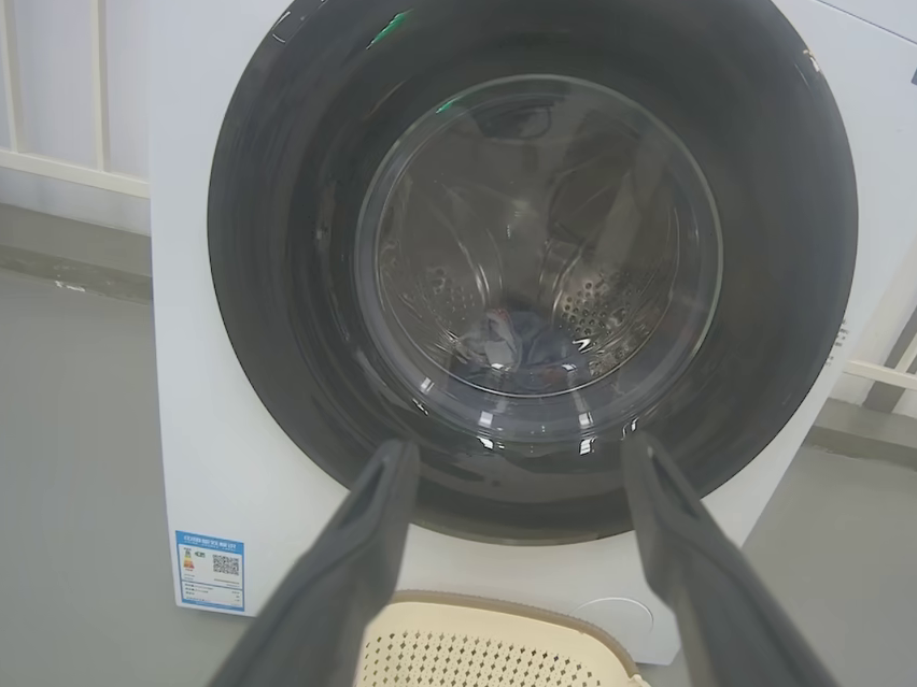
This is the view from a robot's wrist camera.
Operator: Across, is the blue label sticker at (x=207, y=556) bigger than 20 centimetres? Return a boolean.
Robot: False
Operator: The basket is how far from the camera? Round it. Say it as you would aloud.
Robot: Fifty-seven centimetres
Operator: Give me the depth of the blue label sticker at (x=207, y=556). Round it. Say it as you would aloud.
Robot: Fifty-three centimetres
